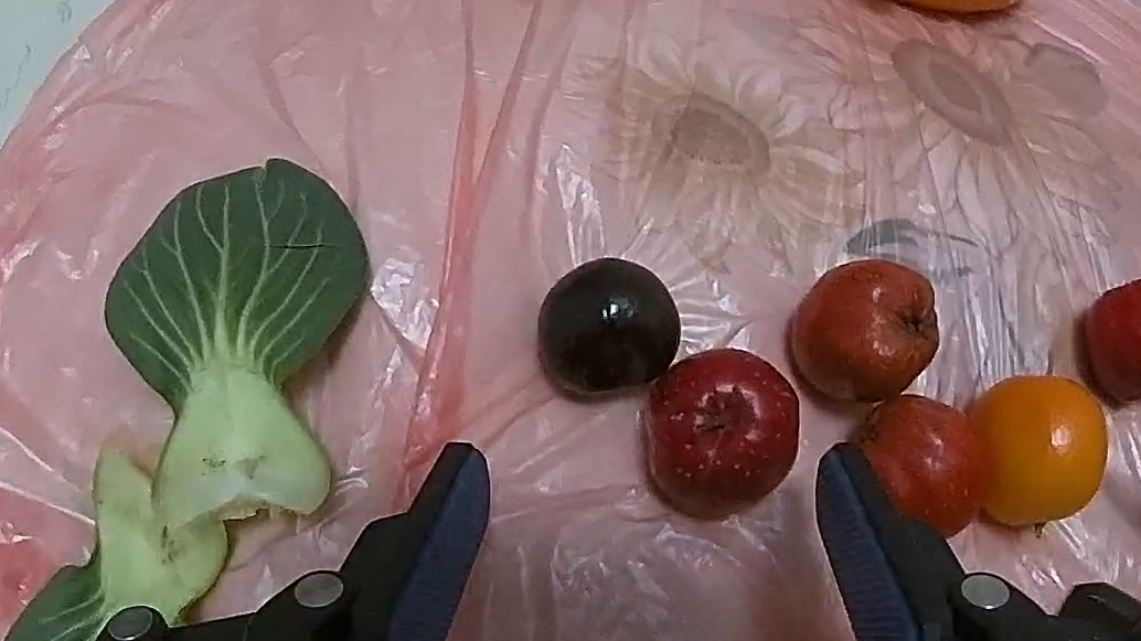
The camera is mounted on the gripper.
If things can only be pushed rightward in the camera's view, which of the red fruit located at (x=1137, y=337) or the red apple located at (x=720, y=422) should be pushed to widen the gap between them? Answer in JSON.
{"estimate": "the red fruit"}
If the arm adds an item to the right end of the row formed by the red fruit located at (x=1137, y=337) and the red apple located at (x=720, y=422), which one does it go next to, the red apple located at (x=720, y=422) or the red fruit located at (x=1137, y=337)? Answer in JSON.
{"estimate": "the red fruit"}
